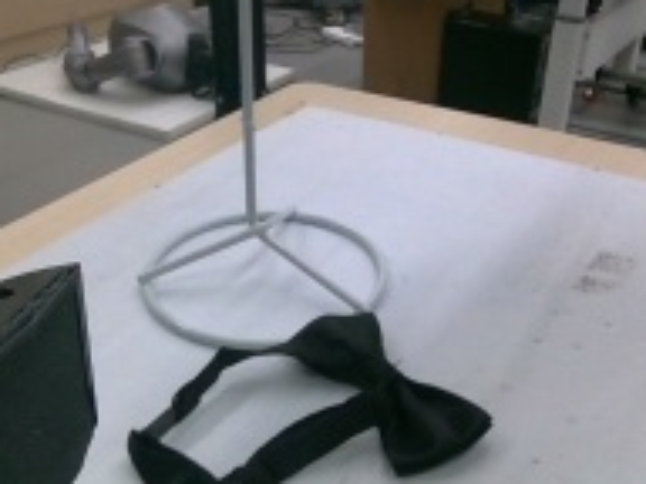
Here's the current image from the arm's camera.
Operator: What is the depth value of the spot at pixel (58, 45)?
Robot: Seen from the camera, the spot at pixel (58, 45) lies at a depth of 2.9 m.
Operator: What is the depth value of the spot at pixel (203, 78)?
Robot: Seen from the camera, the spot at pixel (203, 78) lies at a depth of 2.4 m.
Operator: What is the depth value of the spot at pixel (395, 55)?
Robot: Seen from the camera, the spot at pixel (395, 55) lies at a depth of 2.3 m.
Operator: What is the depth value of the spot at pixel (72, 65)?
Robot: Seen from the camera, the spot at pixel (72, 65) lies at a depth of 2.4 m.
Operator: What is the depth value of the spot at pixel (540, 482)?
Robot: Seen from the camera, the spot at pixel (540, 482) lies at a depth of 0.3 m.
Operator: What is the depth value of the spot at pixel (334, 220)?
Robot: Seen from the camera, the spot at pixel (334, 220) lies at a depth of 0.5 m.
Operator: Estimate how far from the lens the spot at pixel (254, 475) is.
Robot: The camera depth at the spot at pixel (254, 475) is 0.3 m.
